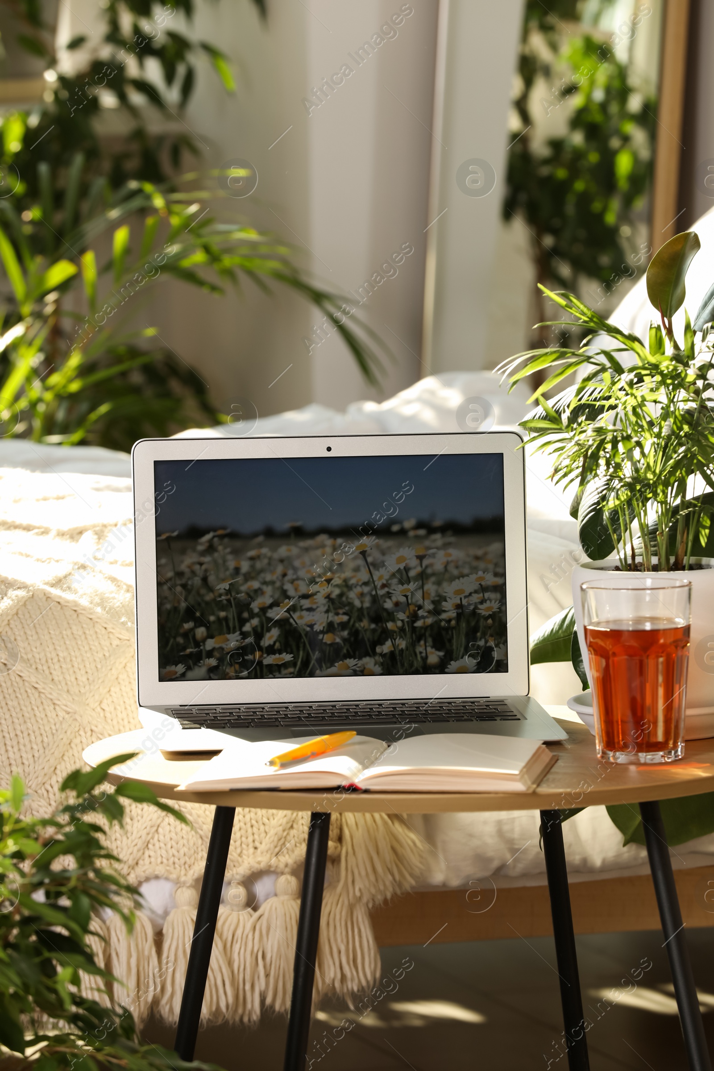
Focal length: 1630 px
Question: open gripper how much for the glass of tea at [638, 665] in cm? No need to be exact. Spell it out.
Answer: Seven centimetres

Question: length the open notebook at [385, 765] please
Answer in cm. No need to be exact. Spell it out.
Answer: Twenty-seven centimetres

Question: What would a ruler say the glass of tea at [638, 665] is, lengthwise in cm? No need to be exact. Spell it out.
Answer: Fourteen centimetres

